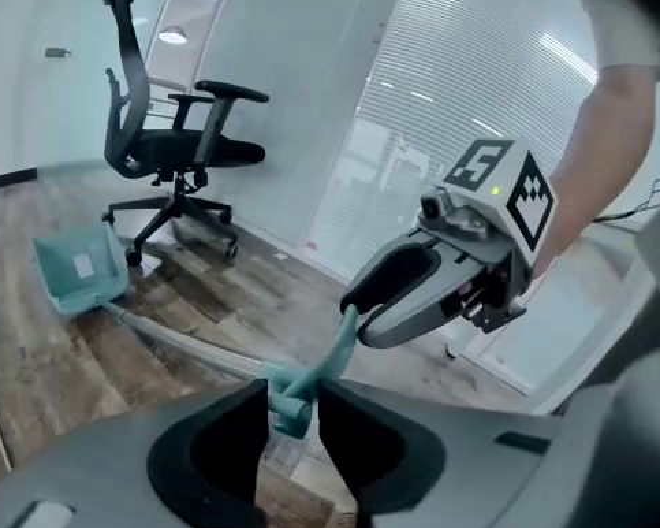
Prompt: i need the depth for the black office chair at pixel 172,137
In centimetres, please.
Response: 48.8 cm.

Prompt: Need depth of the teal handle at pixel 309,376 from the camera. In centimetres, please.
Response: 10.6 cm.

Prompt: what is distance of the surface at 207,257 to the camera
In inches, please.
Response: 30.2 in.

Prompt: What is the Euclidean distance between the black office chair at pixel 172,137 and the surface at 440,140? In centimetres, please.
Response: 98.8 cm.

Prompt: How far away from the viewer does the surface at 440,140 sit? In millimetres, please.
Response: 766 mm.

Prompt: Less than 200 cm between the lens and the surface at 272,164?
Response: Yes.

